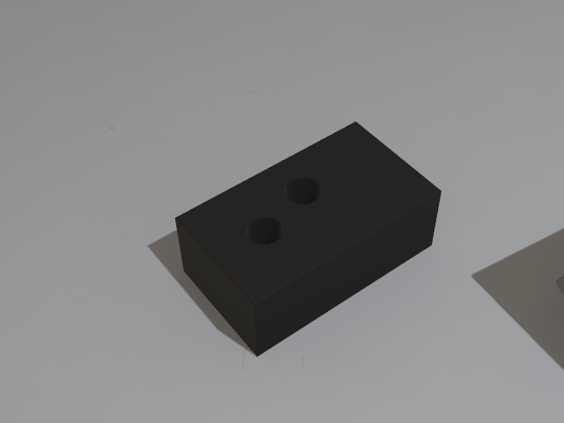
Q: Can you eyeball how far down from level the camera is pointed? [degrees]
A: About 48°.
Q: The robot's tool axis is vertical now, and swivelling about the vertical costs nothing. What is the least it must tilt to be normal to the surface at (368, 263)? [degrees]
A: About 90°.
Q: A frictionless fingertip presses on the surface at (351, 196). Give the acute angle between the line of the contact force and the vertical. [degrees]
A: About 0°.
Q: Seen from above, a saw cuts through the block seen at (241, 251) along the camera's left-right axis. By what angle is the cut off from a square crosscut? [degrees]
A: About 54°.
